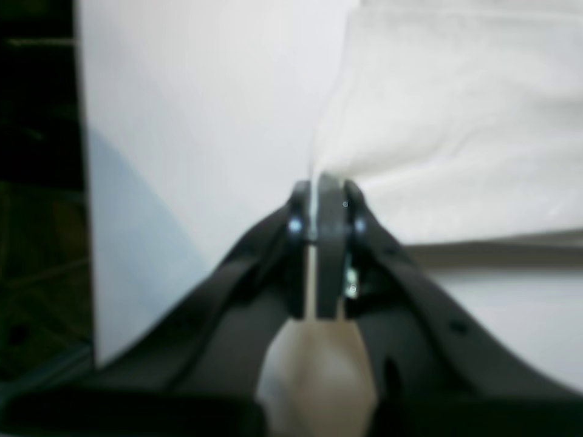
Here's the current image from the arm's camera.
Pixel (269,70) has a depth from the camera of 19.4 centimetres.
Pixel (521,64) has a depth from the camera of 14.3 centimetres.
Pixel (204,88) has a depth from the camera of 20.9 centimetres.
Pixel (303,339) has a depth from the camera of 21.6 centimetres.
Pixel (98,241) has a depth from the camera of 25.5 centimetres.
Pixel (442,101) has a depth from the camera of 15.5 centimetres.
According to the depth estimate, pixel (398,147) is 16.2 centimetres from the camera.
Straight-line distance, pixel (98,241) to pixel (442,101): 24.9 centimetres.
